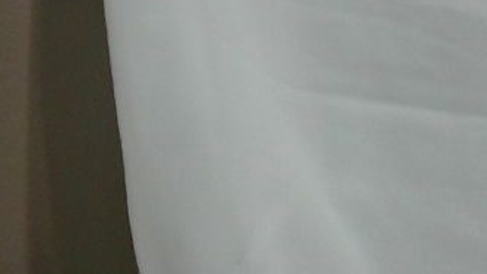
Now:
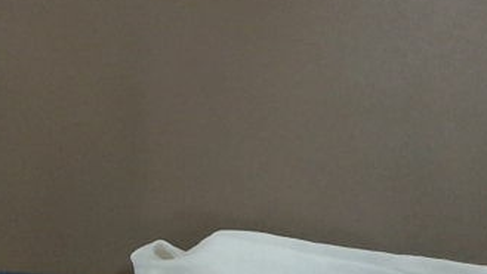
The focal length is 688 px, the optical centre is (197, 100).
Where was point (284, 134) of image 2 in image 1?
out of view
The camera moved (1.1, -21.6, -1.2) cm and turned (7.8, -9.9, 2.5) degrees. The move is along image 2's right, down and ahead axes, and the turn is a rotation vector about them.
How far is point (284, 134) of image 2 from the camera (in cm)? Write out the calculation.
Same point in image 1: out of view, so can't triangulate
Estimated depth ≈ 28.6 cm
